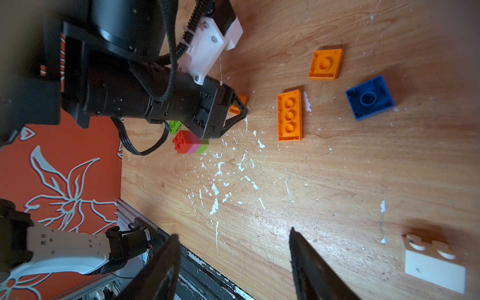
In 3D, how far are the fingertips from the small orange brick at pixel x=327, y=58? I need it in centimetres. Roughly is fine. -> Around 22 cm.
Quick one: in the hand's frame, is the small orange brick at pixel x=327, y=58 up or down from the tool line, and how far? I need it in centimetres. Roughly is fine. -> 9 cm up.
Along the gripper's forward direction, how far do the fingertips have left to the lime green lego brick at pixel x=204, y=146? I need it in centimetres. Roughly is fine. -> Around 25 cm.
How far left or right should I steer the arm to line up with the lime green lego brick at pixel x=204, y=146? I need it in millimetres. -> 68 mm left.
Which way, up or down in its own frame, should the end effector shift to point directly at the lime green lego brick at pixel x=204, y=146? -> Down.
